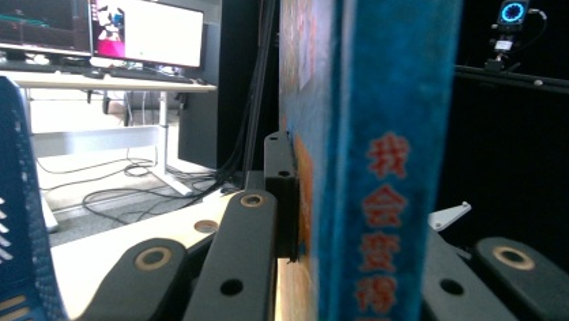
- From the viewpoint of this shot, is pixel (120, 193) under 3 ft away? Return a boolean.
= false
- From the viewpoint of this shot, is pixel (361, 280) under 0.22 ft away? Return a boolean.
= true
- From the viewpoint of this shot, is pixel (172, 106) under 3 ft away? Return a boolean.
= false
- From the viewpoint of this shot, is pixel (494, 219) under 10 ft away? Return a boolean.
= true
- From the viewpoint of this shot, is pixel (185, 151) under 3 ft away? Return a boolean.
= false
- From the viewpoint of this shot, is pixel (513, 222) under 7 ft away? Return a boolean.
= true
